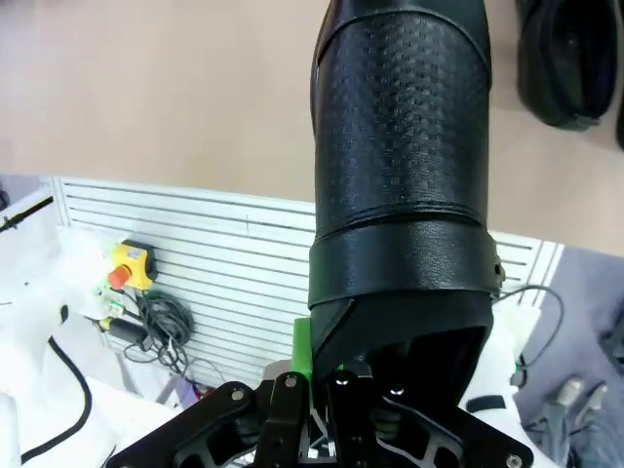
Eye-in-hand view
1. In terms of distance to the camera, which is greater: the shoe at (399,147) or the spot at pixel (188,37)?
spot at pixel (188,37)
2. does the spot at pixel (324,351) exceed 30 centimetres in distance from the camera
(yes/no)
No
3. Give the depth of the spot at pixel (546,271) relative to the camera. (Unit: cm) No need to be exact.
51
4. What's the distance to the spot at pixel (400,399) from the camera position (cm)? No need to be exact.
9
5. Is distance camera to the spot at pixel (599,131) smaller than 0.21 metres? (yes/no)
No
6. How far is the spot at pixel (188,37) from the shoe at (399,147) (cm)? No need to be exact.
34
